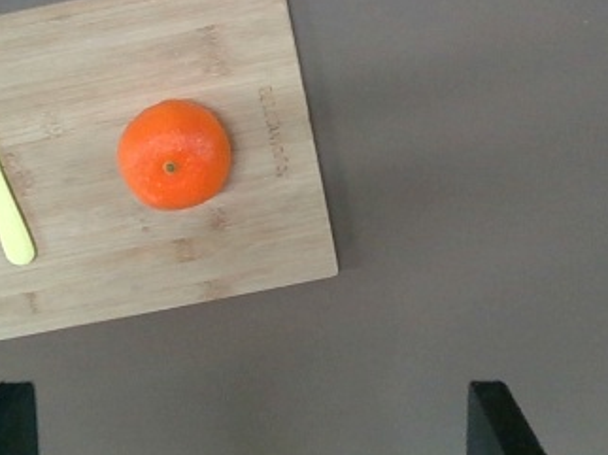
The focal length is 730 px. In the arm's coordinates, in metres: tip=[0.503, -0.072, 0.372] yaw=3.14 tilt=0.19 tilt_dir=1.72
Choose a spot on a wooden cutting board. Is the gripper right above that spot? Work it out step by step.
Wooden cutting board: at (65, 70)
Spot straight below the gripper: (269, 67)
Error right in the picture ≈ -0.142 m
Error up in the picture ≈ 0.002 m
Picture right, in the arm's axes = (cos(yaw), sin(yaw)) = (cos(3.14), sin(3.14)) = (-1.000, 0.002)
Picture up, in the arm's axes = (-sin(yaw), cos(yaw)) = (-0.002, -1.000)
Move = error right × picture right + error up × picture up = -0.142 × (-1.000, 0.002) + 0.002 × (-0.002, -1.000) = (0.142, -0.002) m
Target = tip + move = (0.503, -0.072) + (0.142, -0.002) = (0.645, -0.074) m
Distance to move = √(0.142² + (-0.002)²) = 0.142 m
Lined up (within 0.02 m)? 0.142 ≥ 0.02, so no
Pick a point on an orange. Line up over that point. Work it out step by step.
Orange: at (174, 150)
Spot straight below the gripper: (269, 67)
Error right in the picture ≈ -0.062 m
Error up in the picture ≈ -0.041 m
Picture right, in the arm's axes = (cos(yaw), sin(yaw)) = (cos(3.14), sin(3.14)) = (-1.000, 0.002)
Picture up, in the arm's axes = (-sin(yaw), cos(yaw)) = (-0.002, -1.000)
Move = error right × picture right + error up × picture up = -0.062 × (-1.000, 0.002) + (-0.041) × (-0.002, -1.000) = (0.062, 0.041) m
Target = tip + move = (0.503, -0.072) + (0.062, 0.041) = (0.565, -0.031) m
Distance to move = √(0.062² + 0.041²) = 0.074 m
Lined up already (within 0.02 m)? 0.074 ≥ 0.02, so no
